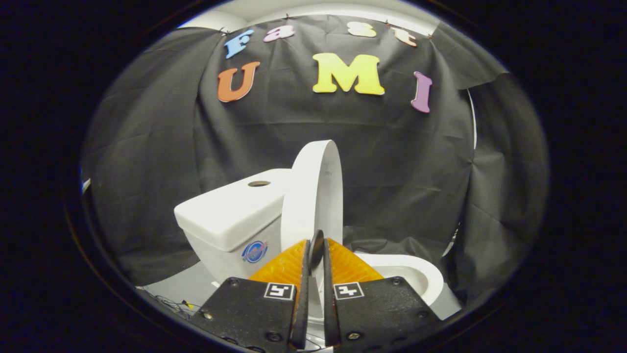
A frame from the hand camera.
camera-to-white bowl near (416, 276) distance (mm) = 373
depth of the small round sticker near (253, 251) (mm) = 179
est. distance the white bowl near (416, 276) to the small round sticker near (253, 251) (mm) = 571
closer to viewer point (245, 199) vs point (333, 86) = point (245, 199)
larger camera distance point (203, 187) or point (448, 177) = point (203, 187)
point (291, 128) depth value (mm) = 875
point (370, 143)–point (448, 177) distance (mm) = 583
